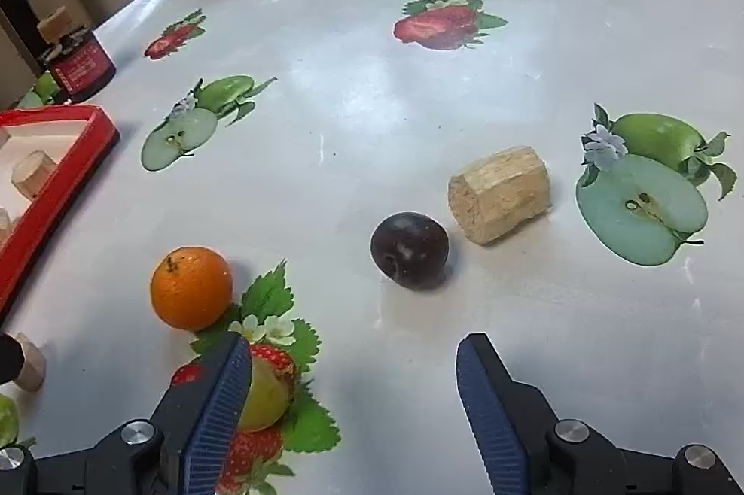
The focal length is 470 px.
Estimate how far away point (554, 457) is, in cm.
7.1
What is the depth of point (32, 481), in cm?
5.7
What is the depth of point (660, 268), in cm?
14.7
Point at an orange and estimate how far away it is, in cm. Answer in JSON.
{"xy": [190, 280], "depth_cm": 17.0}
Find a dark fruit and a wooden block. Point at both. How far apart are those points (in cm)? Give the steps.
Dark fruit: pixel (408, 246), depth: about 16.0 cm
Wooden block: pixel (496, 192), depth: about 16.1 cm
Offset across the image: about 3.7 cm
Depth offset = 16.1 - 16.0 = 0.1 cm
Straight-line distance = sqrt(offset across the image^2 + depth offset^2) = sqrt(3.7^2 + 0.1^2) = 3.7 cm
